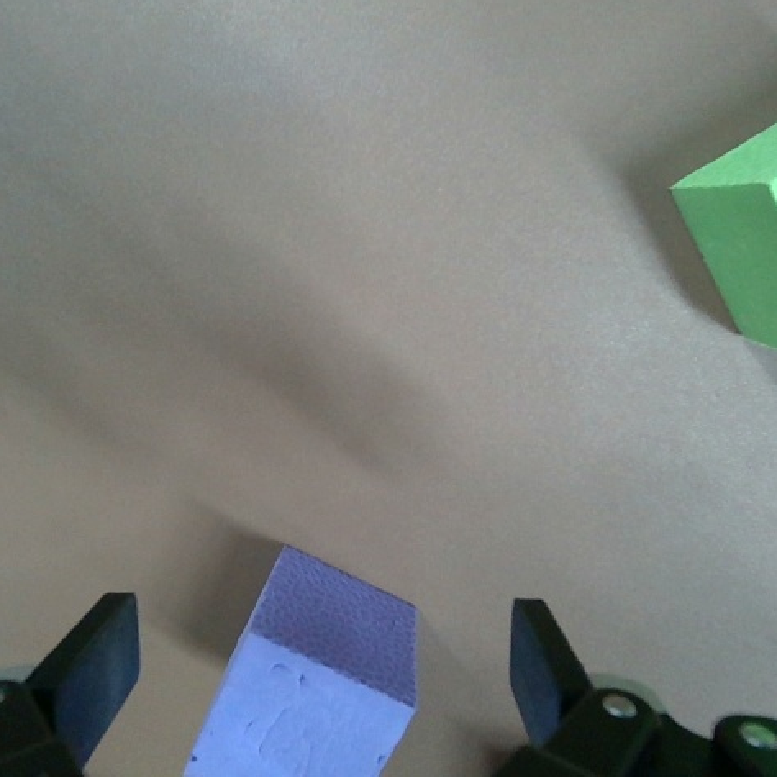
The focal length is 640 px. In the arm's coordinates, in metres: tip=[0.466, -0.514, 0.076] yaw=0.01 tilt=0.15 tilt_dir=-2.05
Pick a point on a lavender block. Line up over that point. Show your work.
Lavender block: at (327, 645)
Going straight down, the gripper lands at: (354, 502)
Offset right in the picture ≈ -0.006 m
Offset up in the picture ≈ -0.031 m
Picture right, in the arm's axes = (cos(yaw), sin(yaw)) = (cos(0.01), sin(0.01)) = (1.000, 0.010)
Picture up, in the arm's axes = (-sin(yaw), cos(yaw)) = (-0.010, 1.000)
Move = offset right * picture right + offset up * picture up = -0.006 * (1.000, 0.010) + (-0.031) * (-0.010, 1.000) = (-0.006, -0.031) m
Target = tip + move = (0.466, -0.514) + (-0.006, -0.031) = (0.460, -0.545) m
Length of the move = sqrt((-0.006)^2 + (-0.031)^2) = 0.032 m
Lined up already (within 0.02 m)? 0.032 >= 0.02, so no
